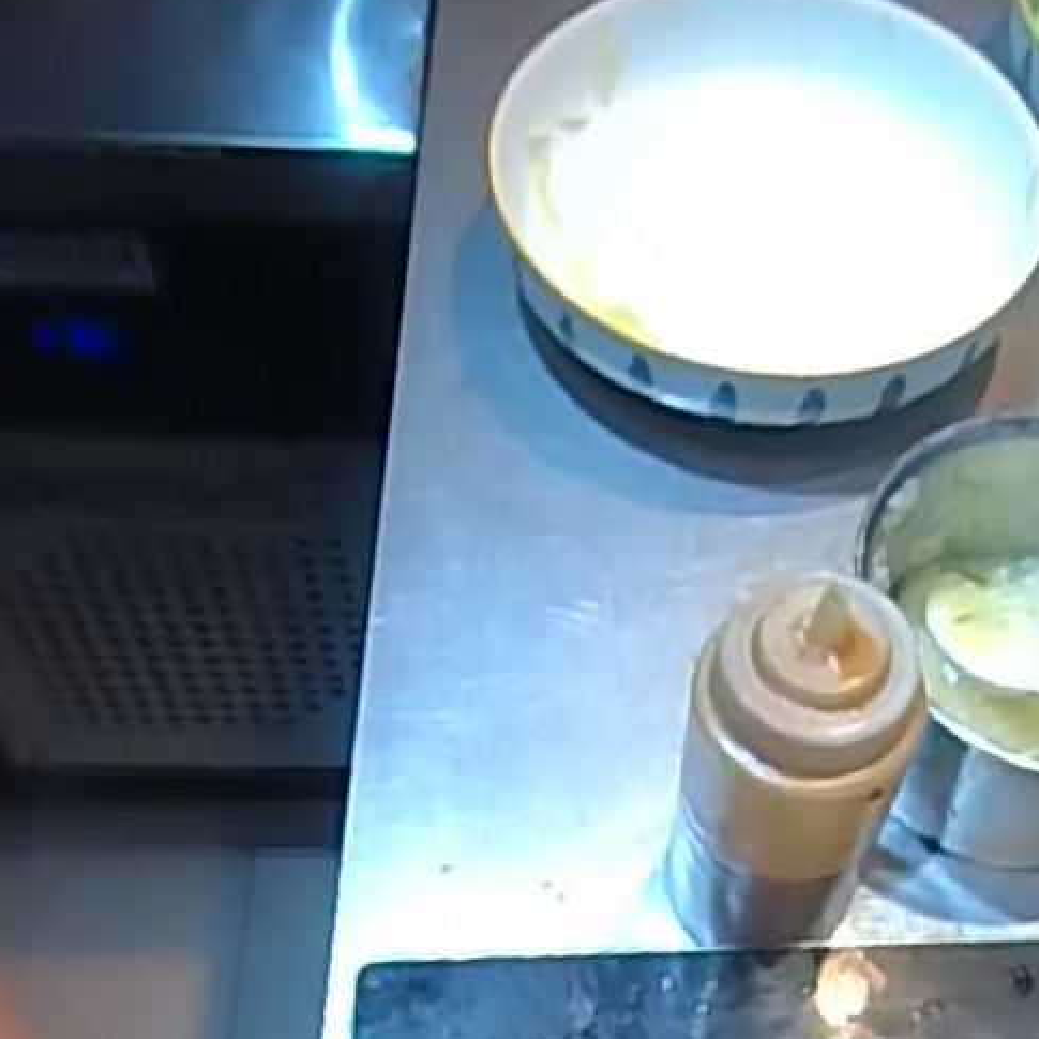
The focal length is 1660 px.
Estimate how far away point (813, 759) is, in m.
0.47
